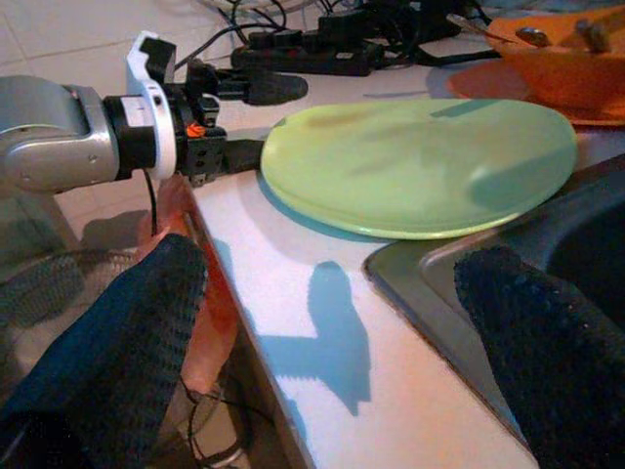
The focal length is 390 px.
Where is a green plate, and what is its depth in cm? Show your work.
Position in the image: (426, 168)
Edges: (262, 169), (571, 169)
Apparent size = 571 - 262 = 309 px
True size ≈ 20.7 cm
Distance from the camera = focal length * true size / apparent size = 390 * 20.7 / 309 = 26.1 cm
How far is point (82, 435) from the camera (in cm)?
5.4
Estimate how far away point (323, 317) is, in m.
0.194
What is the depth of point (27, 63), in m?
0.641
